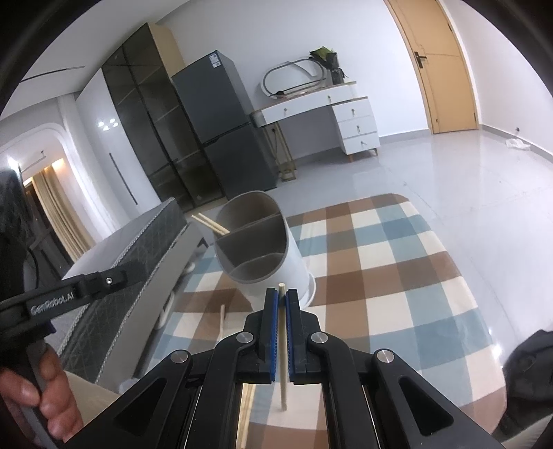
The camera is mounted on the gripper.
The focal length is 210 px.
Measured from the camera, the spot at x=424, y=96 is 1581 mm away.
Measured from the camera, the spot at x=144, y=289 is 778 mm away.
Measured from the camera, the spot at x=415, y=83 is 1513 mm away.
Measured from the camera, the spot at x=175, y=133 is 1678 mm away.
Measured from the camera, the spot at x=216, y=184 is 2003 mm away.
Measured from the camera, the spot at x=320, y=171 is 1851 mm away.
